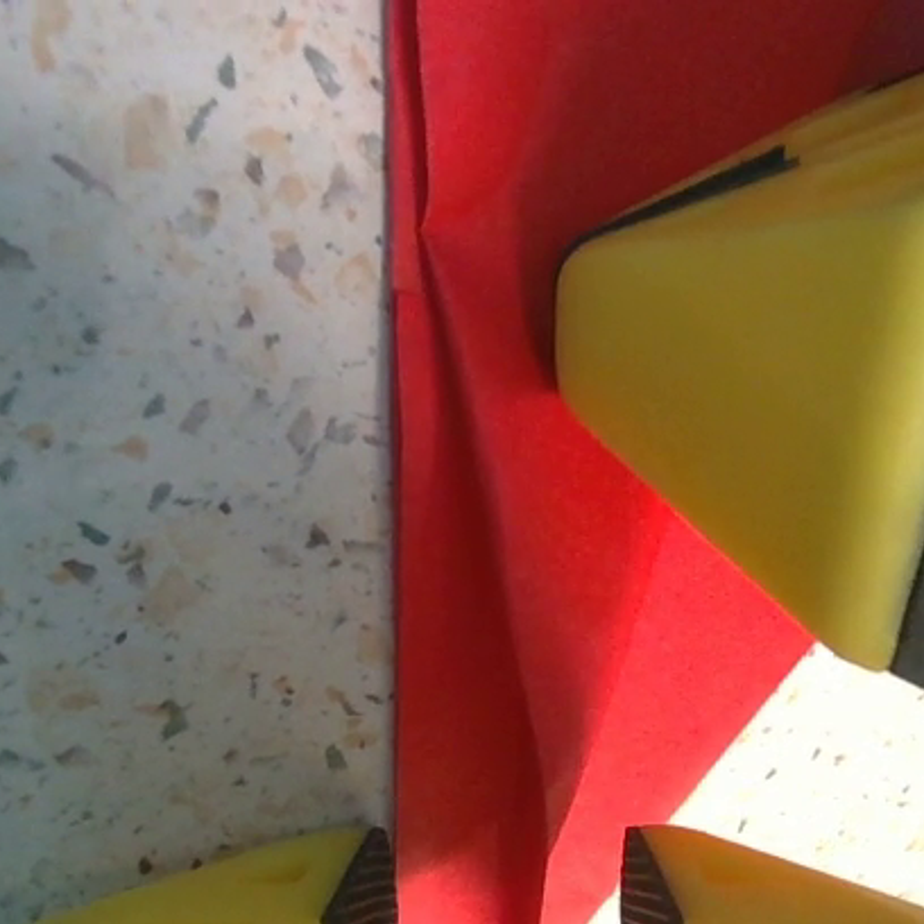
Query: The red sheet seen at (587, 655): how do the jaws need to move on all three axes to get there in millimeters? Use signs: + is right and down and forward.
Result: +9, -17, +15
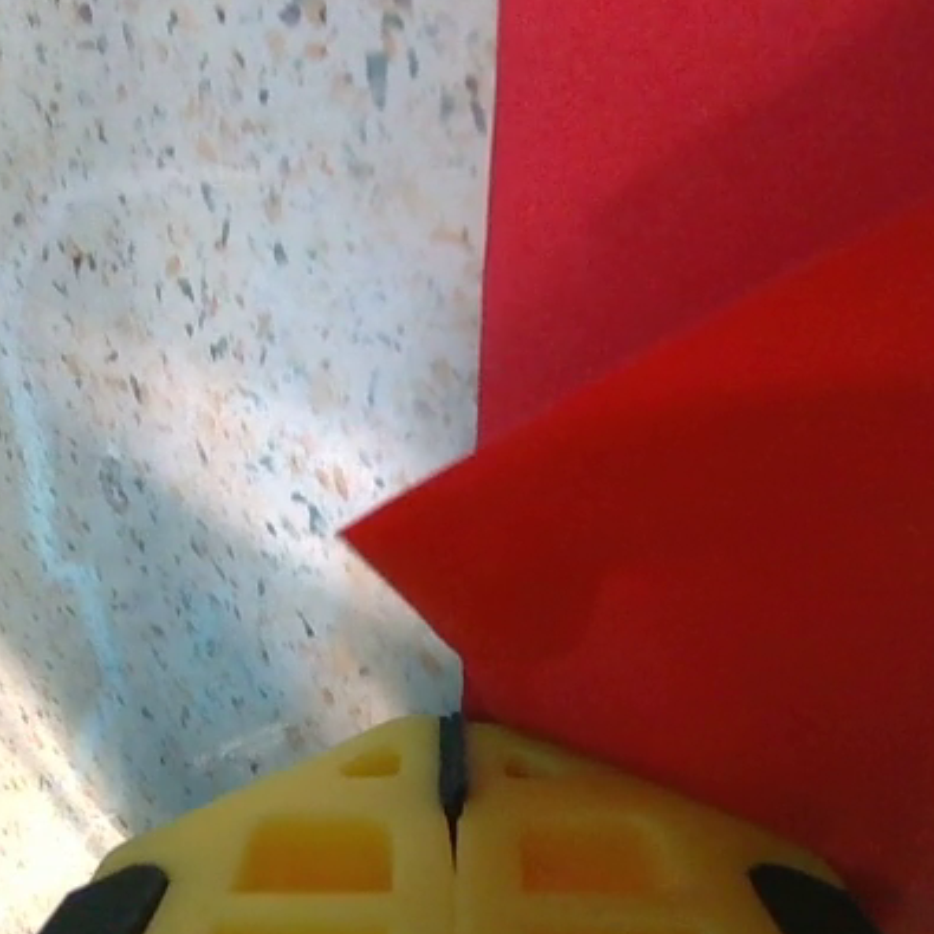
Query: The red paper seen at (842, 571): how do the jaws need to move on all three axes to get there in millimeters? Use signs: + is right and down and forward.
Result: +25, -37, -18
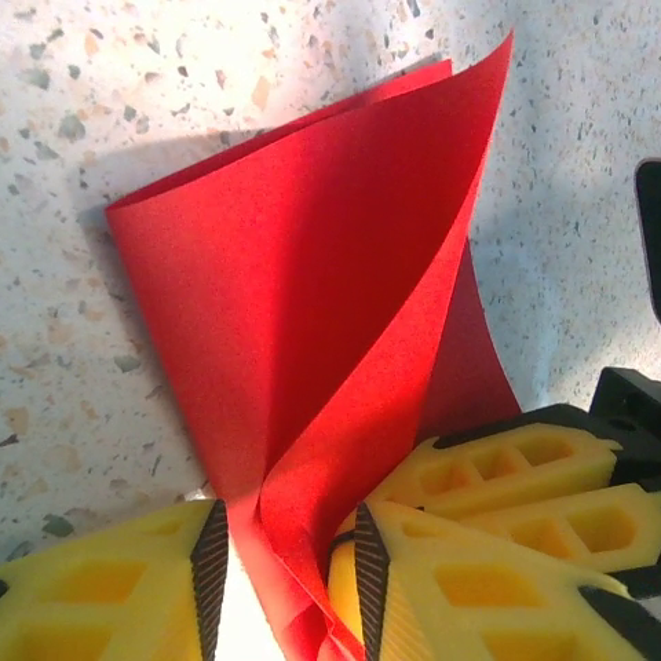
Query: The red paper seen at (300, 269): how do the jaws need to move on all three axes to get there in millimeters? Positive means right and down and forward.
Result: +1, -38, +25
